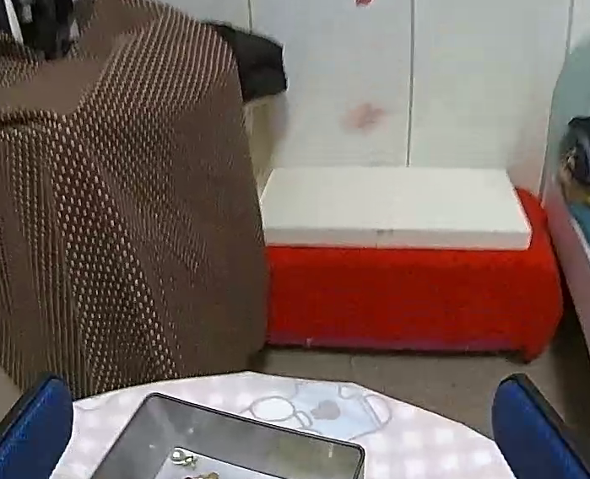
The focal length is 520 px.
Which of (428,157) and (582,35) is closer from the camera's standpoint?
(582,35)

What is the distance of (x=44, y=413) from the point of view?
9.1cm

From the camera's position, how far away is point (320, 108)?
1.313 metres

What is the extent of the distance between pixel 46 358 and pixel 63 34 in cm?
75.1

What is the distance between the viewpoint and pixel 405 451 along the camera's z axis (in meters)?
0.339

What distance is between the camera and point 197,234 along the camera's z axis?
0.873m

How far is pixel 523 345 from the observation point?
1190mm

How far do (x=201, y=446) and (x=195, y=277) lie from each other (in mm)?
555

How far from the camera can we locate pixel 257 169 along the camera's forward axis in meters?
1.307

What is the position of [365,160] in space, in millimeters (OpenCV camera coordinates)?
(187, -210, 1376)

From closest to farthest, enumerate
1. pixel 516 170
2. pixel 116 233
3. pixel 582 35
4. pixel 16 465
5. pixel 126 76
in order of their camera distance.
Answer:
1. pixel 16 465
2. pixel 116 233
3. pixel 126 76
4. pixel 582 35
5. pixel 516 170

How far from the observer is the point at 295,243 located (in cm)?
116.8

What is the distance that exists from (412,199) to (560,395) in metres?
0.614

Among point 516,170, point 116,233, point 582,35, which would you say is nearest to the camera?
point 116,233

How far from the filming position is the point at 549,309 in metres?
1.112

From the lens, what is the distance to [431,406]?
116.0 centimetres

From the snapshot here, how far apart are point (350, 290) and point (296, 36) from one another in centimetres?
62.4

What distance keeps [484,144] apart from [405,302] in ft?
1.557

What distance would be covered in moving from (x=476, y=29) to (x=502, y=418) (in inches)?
48.00

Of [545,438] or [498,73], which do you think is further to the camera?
[498,73]

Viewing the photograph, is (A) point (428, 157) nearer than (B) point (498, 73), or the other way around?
(B) point (498, 73)

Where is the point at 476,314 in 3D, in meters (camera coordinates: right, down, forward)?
(0.421, 0.175, 1.152)

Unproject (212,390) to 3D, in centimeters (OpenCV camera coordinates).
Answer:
(-6.6, 12.1, 40.3)
